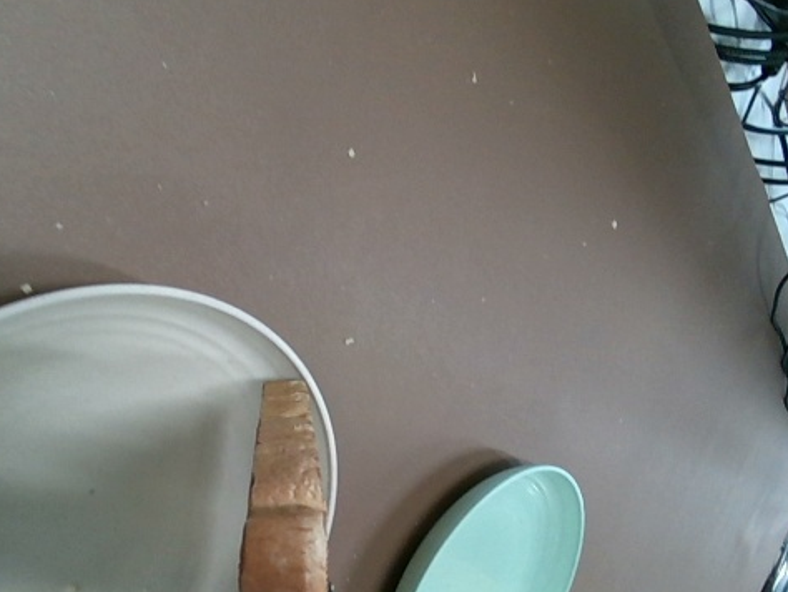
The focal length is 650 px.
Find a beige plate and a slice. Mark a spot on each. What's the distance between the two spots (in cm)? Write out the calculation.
Beige plate: at (40, 468), depth ≈ 21.6 cm
Slice: at (286, 519), depth ≈ 14.1 cm
Difference across the image ≈ 8.8 cm
Depth difference = 21.6 - 14.1 = 7.5 cm
Straight-line distance = √(difference across the image² + depth difference²) = √(8.8² + 7.5²) = 11.6 cm
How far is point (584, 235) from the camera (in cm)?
40.6
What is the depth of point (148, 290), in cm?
21.4
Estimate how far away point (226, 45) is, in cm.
22.1
